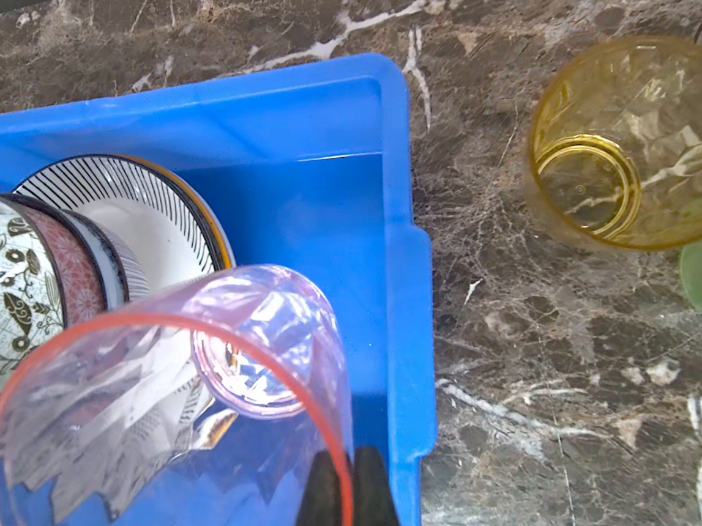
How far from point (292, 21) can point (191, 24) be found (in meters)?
0.09

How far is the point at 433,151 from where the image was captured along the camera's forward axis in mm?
276

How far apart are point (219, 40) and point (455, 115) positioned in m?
0.20

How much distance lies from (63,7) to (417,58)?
335 millimetres

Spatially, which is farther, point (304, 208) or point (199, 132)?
point (304, 208)

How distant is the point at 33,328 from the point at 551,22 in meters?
0.37

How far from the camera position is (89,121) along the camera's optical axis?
22.7 centimetres

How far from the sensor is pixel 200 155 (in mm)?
282

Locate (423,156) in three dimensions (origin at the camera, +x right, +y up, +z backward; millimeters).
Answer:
(49, 69, -277)

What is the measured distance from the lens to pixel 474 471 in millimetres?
260

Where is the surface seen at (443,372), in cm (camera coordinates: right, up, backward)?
(5.8, -6.4, -26.7)

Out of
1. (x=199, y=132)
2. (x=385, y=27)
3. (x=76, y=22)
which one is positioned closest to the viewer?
(x=199, y=132)

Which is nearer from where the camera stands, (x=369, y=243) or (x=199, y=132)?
(x=199, y=132)

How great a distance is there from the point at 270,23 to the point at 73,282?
231mm

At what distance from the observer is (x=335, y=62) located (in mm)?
191

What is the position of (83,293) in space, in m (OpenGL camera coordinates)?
(-0.125, -0.013, -0.193)

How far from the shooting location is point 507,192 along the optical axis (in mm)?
263

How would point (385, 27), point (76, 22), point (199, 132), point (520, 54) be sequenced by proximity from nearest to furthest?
point (199, 132)
point (520, 54)
point (385, 27)
point (76, 22)

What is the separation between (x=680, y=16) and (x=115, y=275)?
357mm

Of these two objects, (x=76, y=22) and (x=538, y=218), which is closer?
(x=538, y=218)

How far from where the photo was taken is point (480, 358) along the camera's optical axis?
262 millimetres

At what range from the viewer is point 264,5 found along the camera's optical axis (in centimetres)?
31.4

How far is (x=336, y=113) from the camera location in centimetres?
22.1
